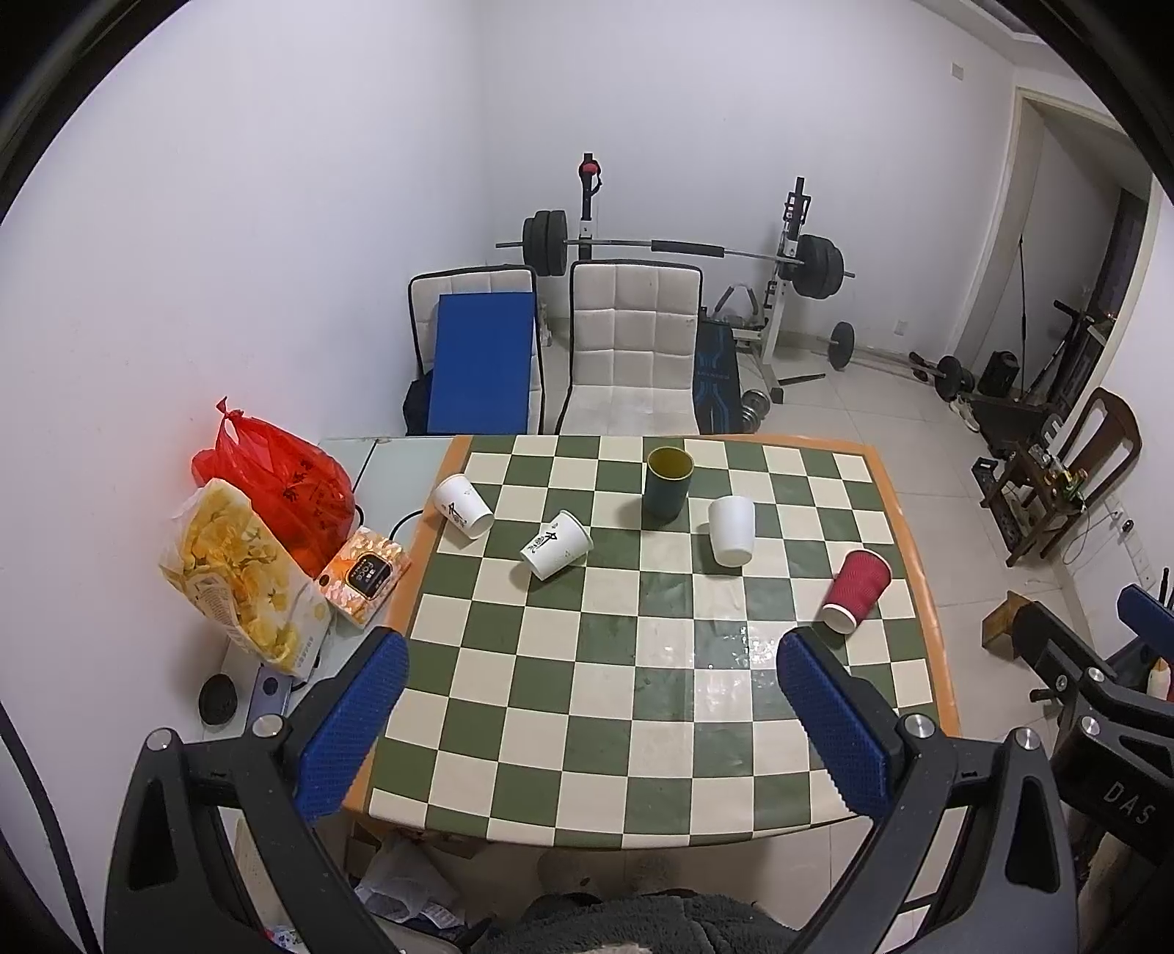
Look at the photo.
Measured point to point, the red plastic bag @ (295, 485) and the smaller white cup @ (560, 541) are 42.1 cm apart.
Measured point to point, the dark green cup @ (670, 468) and the plain white cup @ (731, 514) are 12.0 cm apart.
Measured across, the plain white cup @ (731, 514) comes to 6.8 cm.
The true width of the dark green cup @ (670, 468) is 6.5 cm.
A grasp on the smaller white cup @ (560, 541) requires a jaw opening of about 9.3 cm.
The length of the dark green cup @ (670, 468) is about 11.6 cm.
The actual length of the plain white cup @ (731, 514) is close to 10.5 cm.
